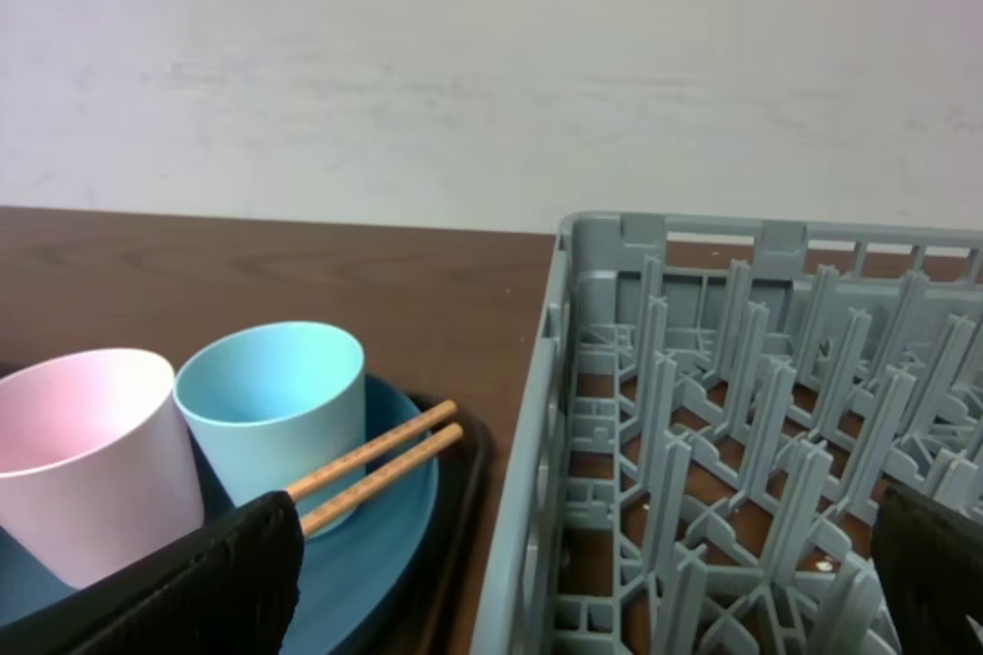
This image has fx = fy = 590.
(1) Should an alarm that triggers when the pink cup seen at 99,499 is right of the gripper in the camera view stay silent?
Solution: yes
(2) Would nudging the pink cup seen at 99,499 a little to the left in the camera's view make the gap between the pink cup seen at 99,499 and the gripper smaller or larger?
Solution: larger
